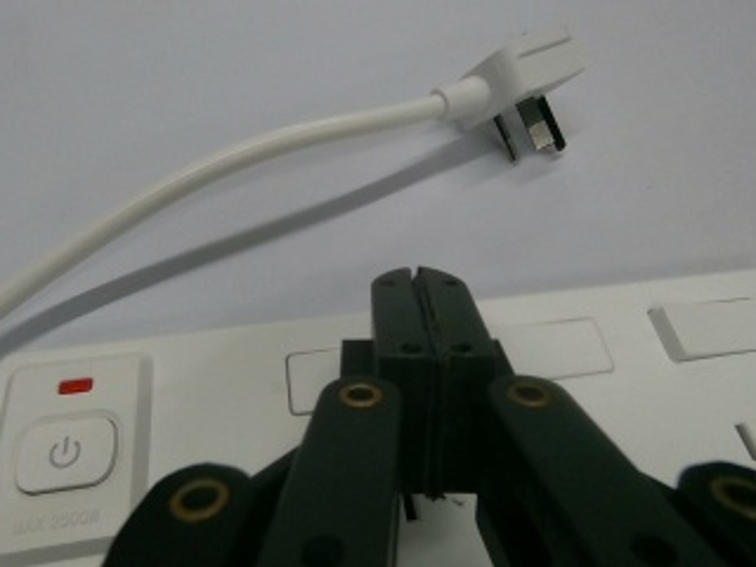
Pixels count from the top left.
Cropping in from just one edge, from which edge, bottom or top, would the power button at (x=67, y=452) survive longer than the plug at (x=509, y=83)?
top

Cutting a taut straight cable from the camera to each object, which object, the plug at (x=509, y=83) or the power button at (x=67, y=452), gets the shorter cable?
the power button

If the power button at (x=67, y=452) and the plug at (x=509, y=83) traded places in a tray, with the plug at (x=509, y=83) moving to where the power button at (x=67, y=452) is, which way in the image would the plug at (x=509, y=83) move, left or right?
left

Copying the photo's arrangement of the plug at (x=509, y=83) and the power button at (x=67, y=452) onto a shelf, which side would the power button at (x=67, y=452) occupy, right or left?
left

